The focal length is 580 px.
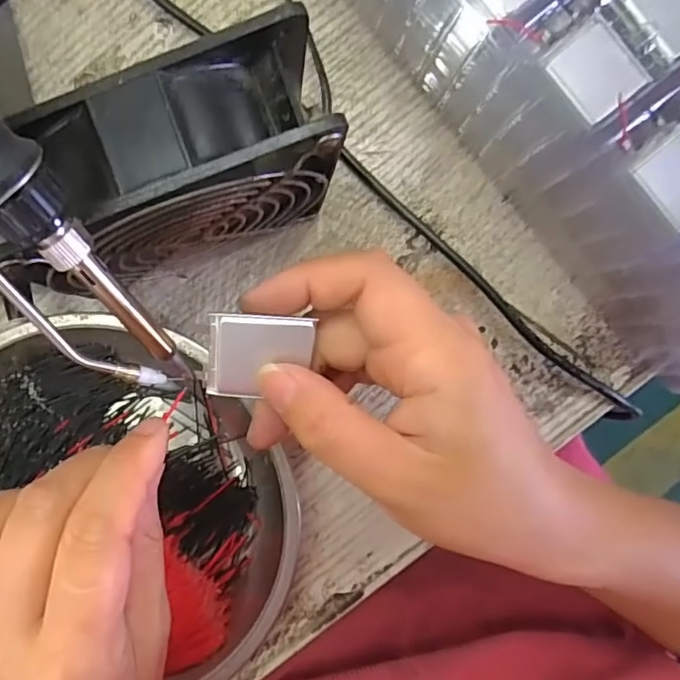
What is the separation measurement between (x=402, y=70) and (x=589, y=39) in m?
0.084

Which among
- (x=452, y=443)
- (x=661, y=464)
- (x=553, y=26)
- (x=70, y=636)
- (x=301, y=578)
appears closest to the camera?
(x=70, y=636)

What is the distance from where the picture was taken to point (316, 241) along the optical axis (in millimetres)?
299

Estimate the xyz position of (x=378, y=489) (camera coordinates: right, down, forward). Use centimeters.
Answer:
(0.9, 4.6, 17.8)

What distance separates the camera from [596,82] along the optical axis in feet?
0.841

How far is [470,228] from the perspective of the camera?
30.8 cm

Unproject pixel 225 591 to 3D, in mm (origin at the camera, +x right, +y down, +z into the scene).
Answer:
(-60, 128, 279)

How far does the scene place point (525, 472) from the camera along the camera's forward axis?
0.192 m

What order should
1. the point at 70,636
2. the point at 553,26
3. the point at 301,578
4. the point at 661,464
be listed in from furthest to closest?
1. the point at 661,464
2. the point at 301,578
3. the point at 553,26
4. the point at 70,636

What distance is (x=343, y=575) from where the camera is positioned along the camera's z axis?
298mm

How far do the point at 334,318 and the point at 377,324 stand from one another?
0.022 m

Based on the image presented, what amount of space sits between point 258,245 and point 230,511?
0.453 ft

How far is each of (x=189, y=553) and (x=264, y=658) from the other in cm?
6.8

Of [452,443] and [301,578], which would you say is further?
[301,578]

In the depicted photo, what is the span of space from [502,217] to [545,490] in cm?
15.5

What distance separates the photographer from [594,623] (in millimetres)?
315

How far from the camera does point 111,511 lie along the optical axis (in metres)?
0.152

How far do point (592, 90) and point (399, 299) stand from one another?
145 mm

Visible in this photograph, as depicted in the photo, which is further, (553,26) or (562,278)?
(562,278)

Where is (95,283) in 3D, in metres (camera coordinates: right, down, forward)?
(-0.070, -0.015, 0.154)

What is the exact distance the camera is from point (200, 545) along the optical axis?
0.942 feet

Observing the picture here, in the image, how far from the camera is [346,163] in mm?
299
